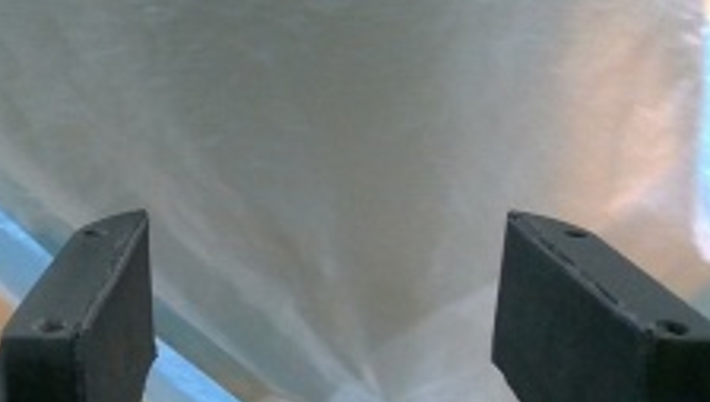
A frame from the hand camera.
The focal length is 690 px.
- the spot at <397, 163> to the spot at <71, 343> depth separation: 6.1 cm
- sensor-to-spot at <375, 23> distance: 11.4 cm
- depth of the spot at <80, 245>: 8.9 cm
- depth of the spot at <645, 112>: 10.9 cm
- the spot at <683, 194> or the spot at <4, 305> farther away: the spot at <4, 305>
